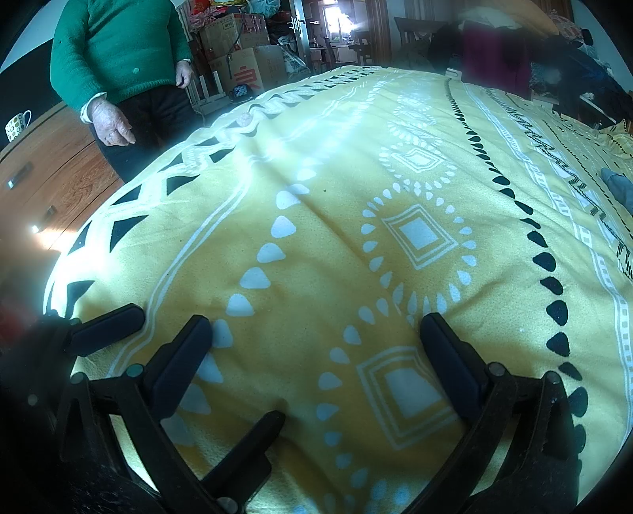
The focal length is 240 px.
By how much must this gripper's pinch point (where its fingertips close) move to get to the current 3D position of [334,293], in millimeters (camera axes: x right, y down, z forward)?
(24, 9, 178)

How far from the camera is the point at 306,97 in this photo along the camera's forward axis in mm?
1097

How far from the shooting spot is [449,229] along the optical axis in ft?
1.18

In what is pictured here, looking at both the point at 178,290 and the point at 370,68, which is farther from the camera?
the point at 370,68

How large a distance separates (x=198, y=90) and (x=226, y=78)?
0.45 metres

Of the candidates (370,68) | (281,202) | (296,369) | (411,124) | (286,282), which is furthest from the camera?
(370,68)

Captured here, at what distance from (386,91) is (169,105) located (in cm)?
154.5

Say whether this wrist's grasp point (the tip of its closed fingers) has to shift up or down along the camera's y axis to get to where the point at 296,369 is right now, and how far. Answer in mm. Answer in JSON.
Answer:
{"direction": "down", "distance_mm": 89}

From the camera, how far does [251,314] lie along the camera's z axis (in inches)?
12.26

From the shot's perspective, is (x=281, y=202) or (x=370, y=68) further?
(x=370, y=68)

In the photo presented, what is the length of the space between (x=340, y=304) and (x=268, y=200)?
259 millimetres

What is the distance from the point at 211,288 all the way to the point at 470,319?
0.37 meters

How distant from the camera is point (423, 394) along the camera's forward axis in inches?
7.72

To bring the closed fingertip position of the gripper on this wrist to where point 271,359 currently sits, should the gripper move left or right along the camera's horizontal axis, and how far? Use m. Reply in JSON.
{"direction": "left", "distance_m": 0.052}

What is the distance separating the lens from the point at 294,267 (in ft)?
1.15

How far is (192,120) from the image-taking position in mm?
1614

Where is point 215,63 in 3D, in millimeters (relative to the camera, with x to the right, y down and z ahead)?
(-1269, -2465, 2185)

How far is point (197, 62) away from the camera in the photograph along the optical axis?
6.744 feet

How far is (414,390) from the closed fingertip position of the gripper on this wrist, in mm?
155

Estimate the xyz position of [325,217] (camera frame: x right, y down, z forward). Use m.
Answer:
(0.017, -0.067, 0.412)

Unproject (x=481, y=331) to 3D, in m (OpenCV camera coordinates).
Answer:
(0.213, 0.096, 0.251)

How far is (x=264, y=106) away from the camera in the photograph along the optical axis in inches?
39.54

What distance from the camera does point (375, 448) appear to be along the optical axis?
171 millimetres

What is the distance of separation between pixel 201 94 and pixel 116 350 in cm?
298.1

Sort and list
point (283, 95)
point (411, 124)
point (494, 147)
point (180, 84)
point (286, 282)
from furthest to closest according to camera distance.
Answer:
point (180, 84), point (283, 95), point (411, 124), point (494, 147), point (286, 282)

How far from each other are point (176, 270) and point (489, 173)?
0.73 m

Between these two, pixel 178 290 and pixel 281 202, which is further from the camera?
pixel 281 202
